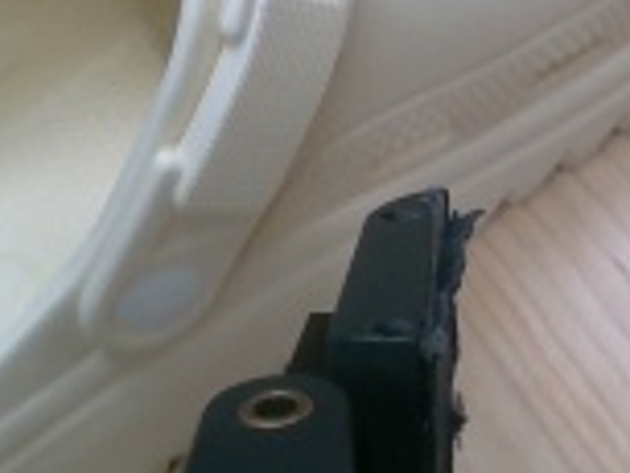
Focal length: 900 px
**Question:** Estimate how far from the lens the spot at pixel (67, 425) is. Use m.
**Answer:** 0.173

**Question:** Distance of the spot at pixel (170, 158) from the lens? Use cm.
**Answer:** 14.0

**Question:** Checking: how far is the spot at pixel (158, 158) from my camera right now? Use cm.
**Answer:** 14.0

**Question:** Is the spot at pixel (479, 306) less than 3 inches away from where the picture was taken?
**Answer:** no

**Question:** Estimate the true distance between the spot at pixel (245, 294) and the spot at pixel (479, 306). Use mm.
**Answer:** 53

